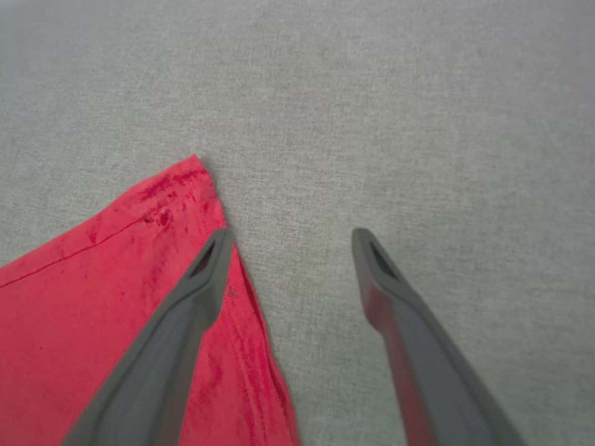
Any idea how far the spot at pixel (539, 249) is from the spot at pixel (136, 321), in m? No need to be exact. Around 0.22 meters.
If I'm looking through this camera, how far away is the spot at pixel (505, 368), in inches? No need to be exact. Depth: 6 inches.
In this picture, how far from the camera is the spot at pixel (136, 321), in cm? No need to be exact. Somewhere near 17 centimeters.
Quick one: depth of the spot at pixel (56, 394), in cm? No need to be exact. The camera is 17 centimeters from the spot at pixel (56, 394).
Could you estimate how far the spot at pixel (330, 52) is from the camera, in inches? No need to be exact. Roughly 8 inches.
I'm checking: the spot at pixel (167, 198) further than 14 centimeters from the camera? yes
